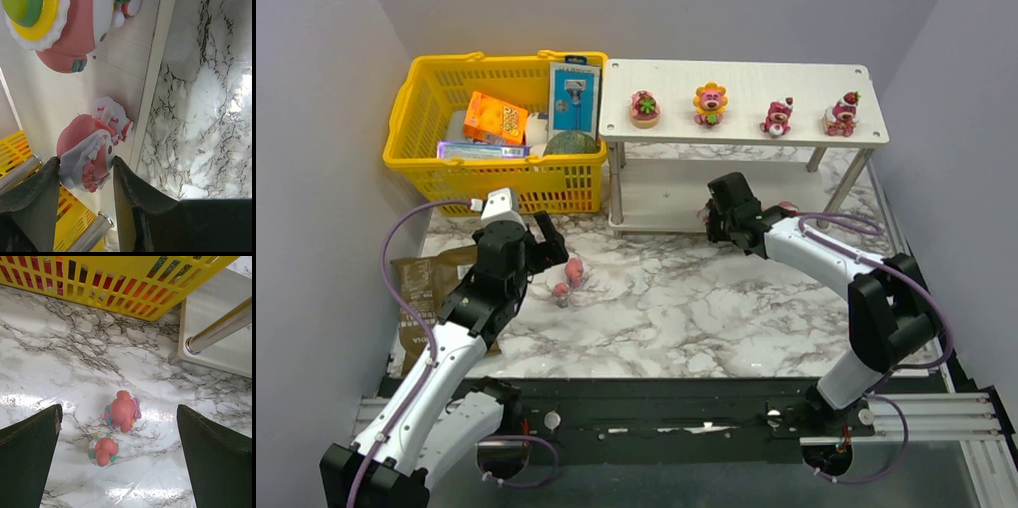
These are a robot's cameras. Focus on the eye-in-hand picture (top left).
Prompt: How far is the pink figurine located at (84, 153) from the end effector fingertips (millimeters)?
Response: 25 mm

